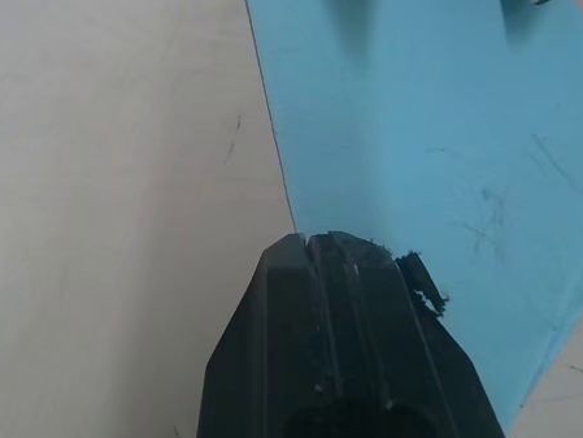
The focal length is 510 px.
<question>Could you estimate how far the surface at (87,250) is from the camera?
A. 4.2 inches
B. 5.8 inches</question>
<answer>A</answer>
<question>Compare the depth of the surface at (400,335) and the surface at (131,31); which is closer to the camera?
A. the surface at (131,31)
B. the surface at (400,335)</question>
<answer>B</answer>
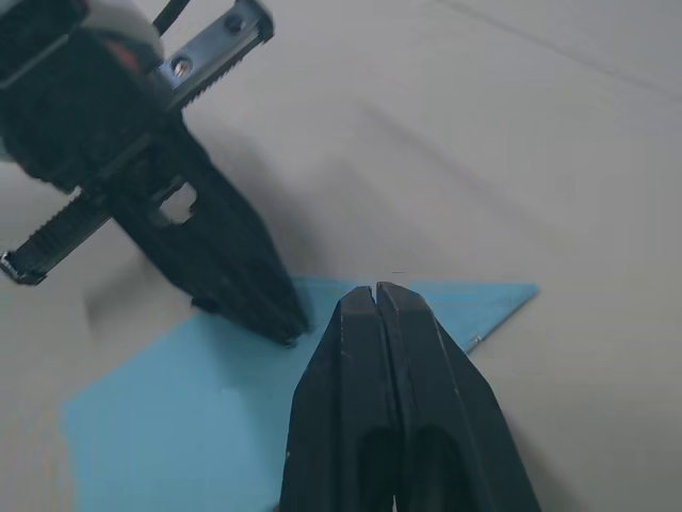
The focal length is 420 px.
<question>Could you estimate how far the surface at (265,293) is from the camera?
A. 5.0 inches
B. 2.8 inches</question>
<answer>A</answer>
<question>Compare the depth of the surface at (350,344) and the surface at (139,145); which is closer to the camera?
A. the surface at (350,344)
B. the surface at (139,145)</question>
<answer>A</answer>
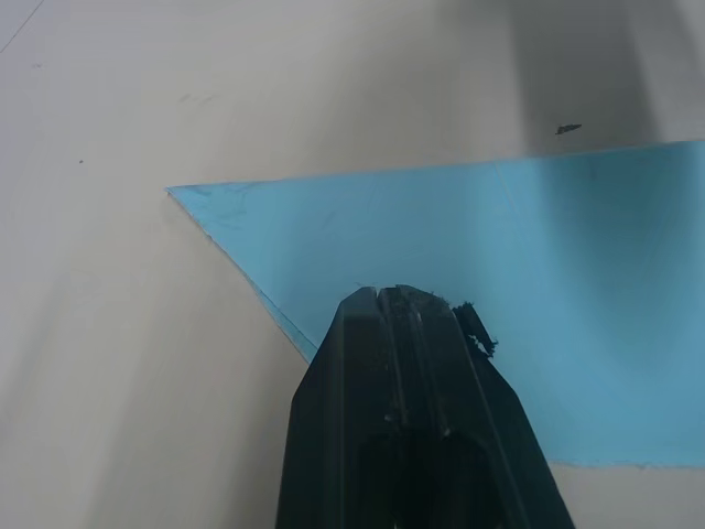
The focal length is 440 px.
<question>Could you estimate how far the surface at (500,77) is from the camera?
A. 0.5 inches
B. 2.5 inches
C. 5.5 inches
D. 1.2 inches</question>
<answer>C</answer>
<question>Compare the depth of the surface at (306,190) and the surface at (534,238); which is closer to the camera?
A. the surface at (534,238)
B. the surface at (306,190)</question>
<answer>A</answer>
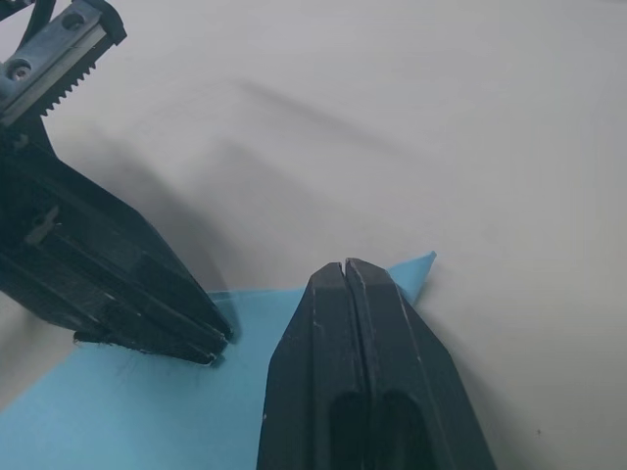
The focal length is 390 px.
<question>Could you estimate how far the surface at (35,296) is from the camera?
A. 3.6 inches
B. 2.3 inches
C. 9.5 inches
D. 5.9 inches</question>
<answer>A</answer>
